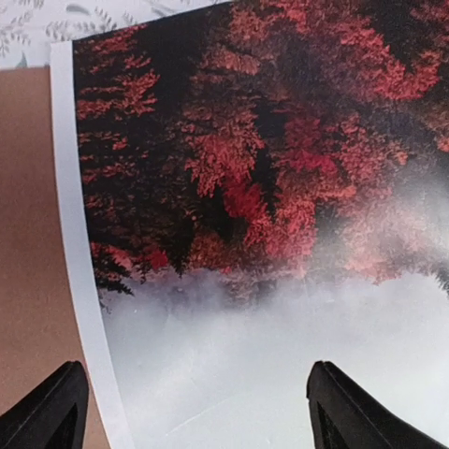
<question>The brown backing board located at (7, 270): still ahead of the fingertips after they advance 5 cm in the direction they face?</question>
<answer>Yep.</answer>
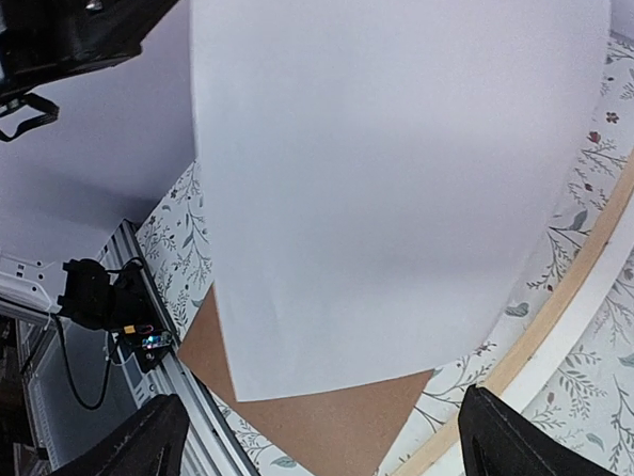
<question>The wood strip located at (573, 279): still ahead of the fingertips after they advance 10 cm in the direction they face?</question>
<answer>Yep.</answer>
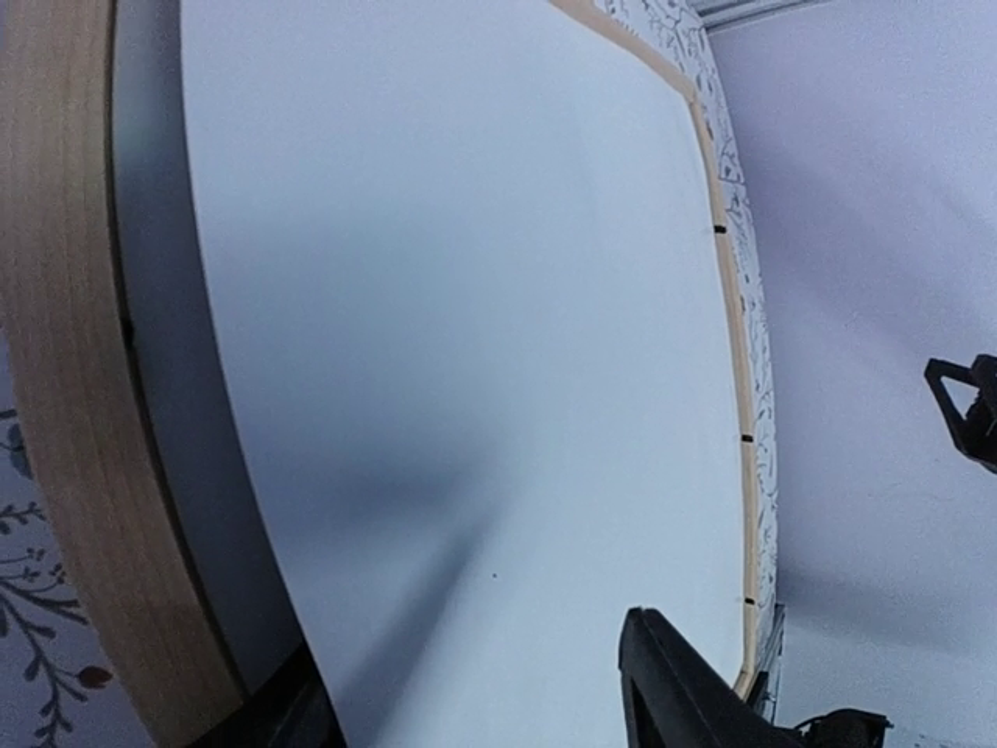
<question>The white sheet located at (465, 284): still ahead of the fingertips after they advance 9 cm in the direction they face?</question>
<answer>Nope.</answer>
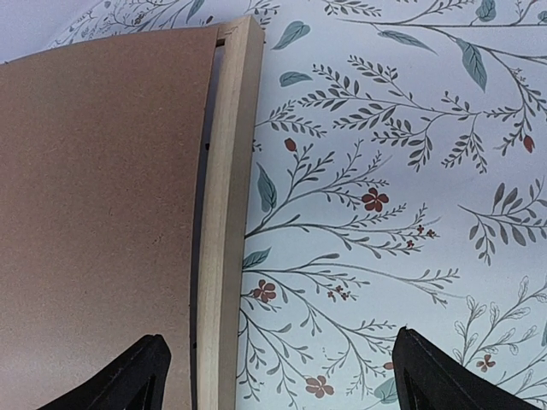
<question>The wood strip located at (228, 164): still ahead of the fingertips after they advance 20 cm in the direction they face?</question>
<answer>Nope.</answer>
